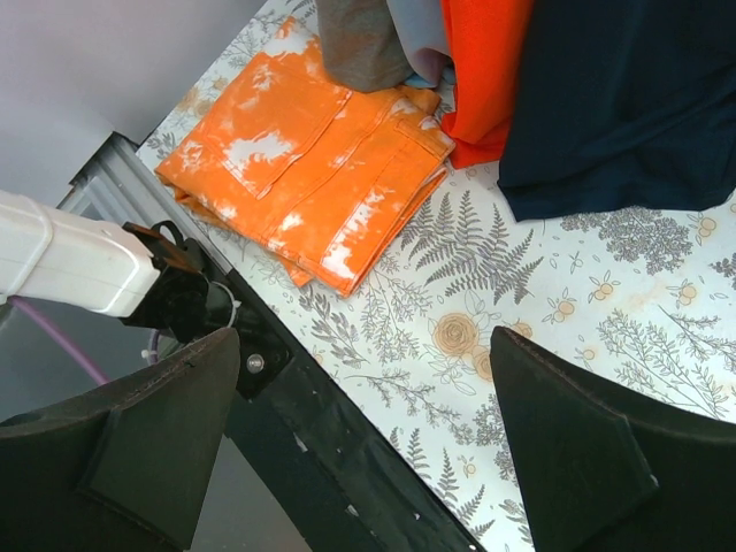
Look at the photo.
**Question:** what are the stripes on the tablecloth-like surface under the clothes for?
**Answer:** it doesn't have stripes, it's a pale surface printed with plants and flowers.

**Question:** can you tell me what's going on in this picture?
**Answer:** a gripper's two dark fingers hover over a floral-patterned surface with a folded orange and white cloth item and some other fabrics at the top, while part of a white robot arm shows on the left.

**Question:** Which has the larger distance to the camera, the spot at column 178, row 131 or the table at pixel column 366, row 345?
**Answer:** The farther one is the spot at column 178, row 131.

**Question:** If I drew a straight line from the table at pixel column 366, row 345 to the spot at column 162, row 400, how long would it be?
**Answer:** It comes to 35.1 centimeters.

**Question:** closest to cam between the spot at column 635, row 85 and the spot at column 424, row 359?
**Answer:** Should be the spot at column 635, row 85.

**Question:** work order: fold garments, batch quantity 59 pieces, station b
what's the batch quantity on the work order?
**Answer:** 59 pieces

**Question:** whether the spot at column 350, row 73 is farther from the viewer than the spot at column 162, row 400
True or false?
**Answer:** true

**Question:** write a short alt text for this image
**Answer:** wrist camera view of folded and hanging fabrics on a botanical-print surface, with gripper fingers in front.

